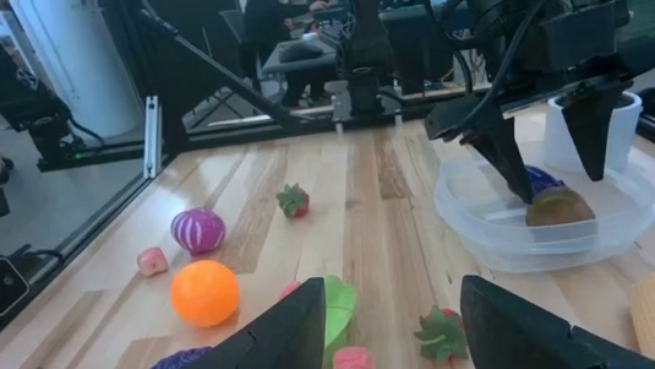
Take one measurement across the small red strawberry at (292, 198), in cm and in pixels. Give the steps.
Actual size ≈ 4.0 cm
Edges: (284, 186), (303, 215)
Size in the image = sqrt((303 - 284)^2 + (215 - 186)^2) = 35 px
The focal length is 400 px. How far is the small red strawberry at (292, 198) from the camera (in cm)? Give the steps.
Distance from the camera = focal length * actual size / size in the image = 400 * 4.0 / 35 = 45.7 cm
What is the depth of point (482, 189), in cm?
45.9
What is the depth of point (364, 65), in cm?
67.9
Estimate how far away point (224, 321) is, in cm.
33.2
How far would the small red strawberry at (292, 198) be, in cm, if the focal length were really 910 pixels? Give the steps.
Distance from the camera = focal length * actual size / size in the image = 910 * 4.0 / 35 = 104.0 cm
